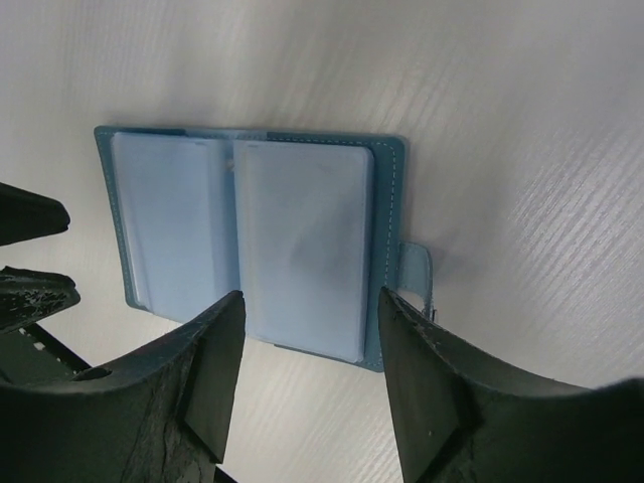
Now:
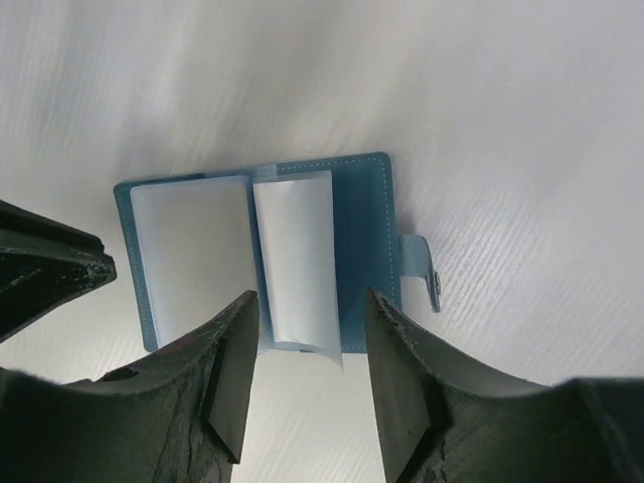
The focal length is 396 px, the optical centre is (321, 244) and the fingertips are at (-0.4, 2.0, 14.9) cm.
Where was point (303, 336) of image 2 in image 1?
[282, 332]
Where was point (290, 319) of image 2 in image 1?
[268, 313]
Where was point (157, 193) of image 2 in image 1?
[136, 146]
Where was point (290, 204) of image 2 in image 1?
[277, 183]
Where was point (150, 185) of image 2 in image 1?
[131, 134]
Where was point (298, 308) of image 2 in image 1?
[278, 301]
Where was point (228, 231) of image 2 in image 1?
[208, 205]
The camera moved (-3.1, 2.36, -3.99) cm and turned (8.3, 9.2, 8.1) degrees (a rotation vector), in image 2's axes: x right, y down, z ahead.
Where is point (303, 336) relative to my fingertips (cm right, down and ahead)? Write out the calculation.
Match in image 1: (282, 332)
Lens distortion: small
Without the rotation = (282, 332) rotated by (-8.3, -9.2, -8.1) degrees = (231, 408)
Shift in x = 231 - 303 = -72 px
Pixels from centre = 231 - 321 = -90 px
Depth = (focal length * move right - pixels from centre * move ahead) / shift = (396 * (-3.1) - (-90) * (-3.99)) / (-72) = (-1227.6 - 359.1) / (-72) = -1586.7 / (-72) = 22.0 cm
Right of the camera = (x - centre x) * depth / focal length = (303 - 321) * 22.0 / 396 = -1.0 cm
Down from the camera = (y - centre y) * depth / focal length = (336 - 244) * 22.0 / 396 = 5.1 cm
Offset = (right, down, depth) - fingertips = (-1.0, 5.1, 22.0) - (-0.4, 2.0, 14.9) = (-0.6, 3.1, 7.1) cm
Would closing now pinch that exact spot? no
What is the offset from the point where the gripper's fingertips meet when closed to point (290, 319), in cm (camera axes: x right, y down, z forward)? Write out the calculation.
Match in image 1: (268, 313)
Lens distortion: small
Without the rotation = (268, 313) rotated by (-8.3, -9.2, -8.1) degrees = (213, 390)
Shift in x = 213 - 290 = -77 px
Pixels from centre = 213 - 321 = -108 px
Depth = (focal length * move right - pixels from centre * move ahead) / shift = (396 * (-3.1) - (-108) * (-3.99)) / (-77) = (-1227.6 - 430.92) / (-77) = -1658.52 / (-77) = 21.5 cm
Right of the camera = (x - centre x) * depth / focal length = (290 - 321) * 21.5 / 396 = -1.7 cm
Down from the camera = (y - centre y) * depth / focal length = (319 - 244) * 21.5 / 396 = 4.1 cm
Offset = (right, down, depth) - fingertips = (-1.7, 4.1, 21.5) - (-0.4, 2.0, 14.9) = (-1.3, 2.1, 6.6) cm
Would closing now pinch that exact spot? no
